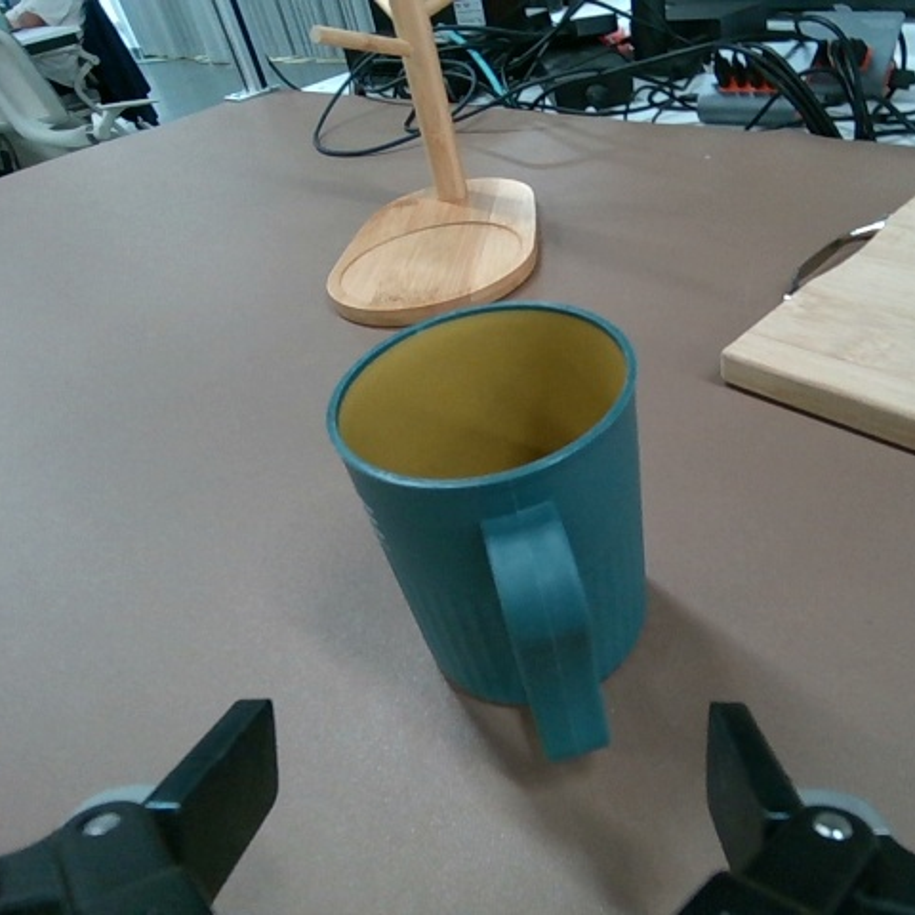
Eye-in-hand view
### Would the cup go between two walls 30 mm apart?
No

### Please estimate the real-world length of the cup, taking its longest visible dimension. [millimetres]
120 mm

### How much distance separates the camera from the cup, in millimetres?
247 mm

